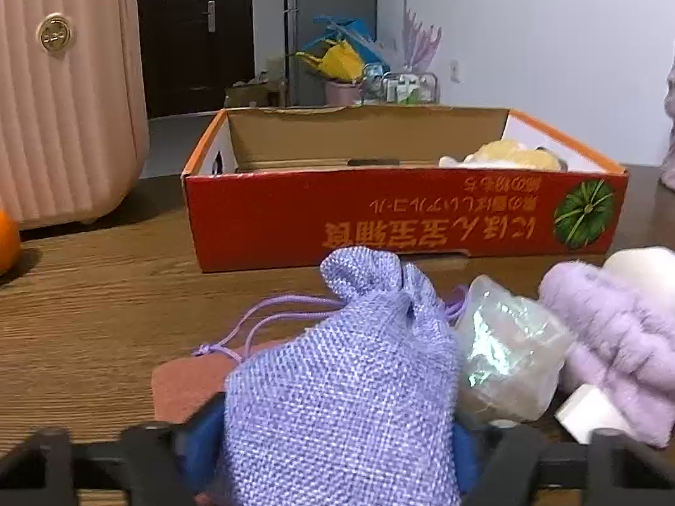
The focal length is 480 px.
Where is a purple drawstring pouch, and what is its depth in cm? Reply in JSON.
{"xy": [336, 439], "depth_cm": 11.6}
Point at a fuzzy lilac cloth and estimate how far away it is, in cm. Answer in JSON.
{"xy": [639, 354], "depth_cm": 17.1}
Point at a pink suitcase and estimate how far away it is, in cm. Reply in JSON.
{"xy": [9, 96], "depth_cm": 29.9}
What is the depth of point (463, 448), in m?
0.112
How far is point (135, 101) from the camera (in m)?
0.397
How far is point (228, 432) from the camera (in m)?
0.121
